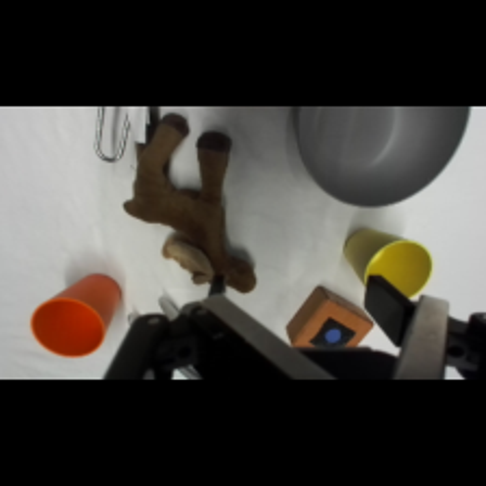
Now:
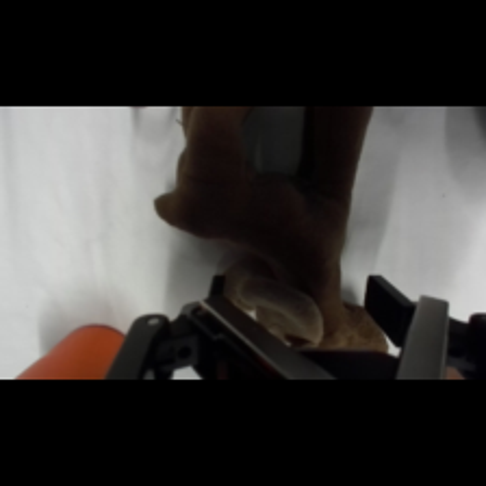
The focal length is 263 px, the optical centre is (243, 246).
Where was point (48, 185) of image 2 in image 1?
[68, 195]
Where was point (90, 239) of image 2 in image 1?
[92, 224]
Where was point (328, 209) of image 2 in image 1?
[207, 207]
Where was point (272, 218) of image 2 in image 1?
[179, 212]
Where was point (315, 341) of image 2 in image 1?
[208, 274]
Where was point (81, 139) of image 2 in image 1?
[85, 171]
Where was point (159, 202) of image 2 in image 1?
[126, 205]
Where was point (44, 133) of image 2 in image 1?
[66, 168]
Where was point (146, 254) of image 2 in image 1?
[124, 232]
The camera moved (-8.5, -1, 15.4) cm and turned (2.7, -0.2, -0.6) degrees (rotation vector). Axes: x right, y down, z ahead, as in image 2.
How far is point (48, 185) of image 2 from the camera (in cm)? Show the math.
Same point in image 1: (68, 195)
Lens distortion: small
Without the rotation = (68, 195) rotated by (-2.7, 0.2, 0.6) degrees = (71, 206)
Shift in x = 71 - 48 = 23 px
Pixels from centre = 71 - 243 = -172 px
Depth = (focal length * move right - pixels from centre * move ahead) / shift = (263 * (-8.5) - (-172) * 15.4) / 23 = (-2235.5 - (-2648.8)) / 23 = 413.3 / 23 = 18.0 cm
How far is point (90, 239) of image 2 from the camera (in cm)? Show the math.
Same point in image 1: (92, 224)
Lens distortion: small
Without the rotation = (92, 224) rotated by (-2.7, 0.2, 0.6) degrees = (94, 235)
Shift in x = 94 - 90 = 4 px, too small to triangulate
Estimated depth ≈ 18.9 cm
